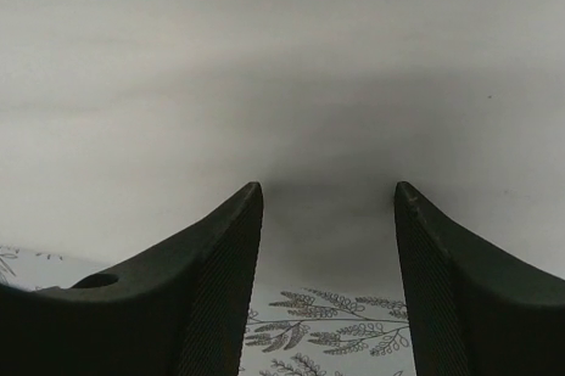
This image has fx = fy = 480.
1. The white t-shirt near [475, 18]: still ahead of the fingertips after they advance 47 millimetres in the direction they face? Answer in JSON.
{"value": false}
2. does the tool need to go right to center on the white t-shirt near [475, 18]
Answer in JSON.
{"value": true}
